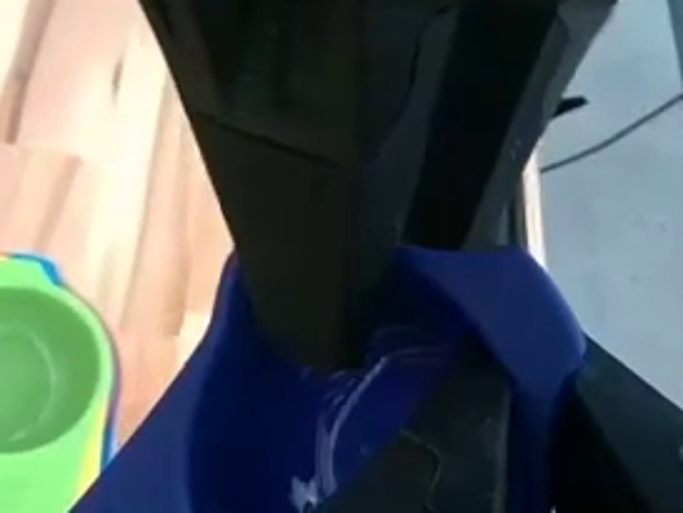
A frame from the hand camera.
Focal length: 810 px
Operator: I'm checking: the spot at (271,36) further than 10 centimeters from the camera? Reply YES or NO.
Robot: NO
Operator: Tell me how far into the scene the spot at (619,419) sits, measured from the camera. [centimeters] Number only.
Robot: 7.5
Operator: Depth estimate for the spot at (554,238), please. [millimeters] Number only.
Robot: 1554
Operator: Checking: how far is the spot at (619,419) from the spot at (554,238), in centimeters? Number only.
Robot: 153.1
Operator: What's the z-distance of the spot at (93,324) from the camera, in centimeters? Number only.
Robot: 30.5
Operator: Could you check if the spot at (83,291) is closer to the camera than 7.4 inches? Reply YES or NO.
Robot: NO
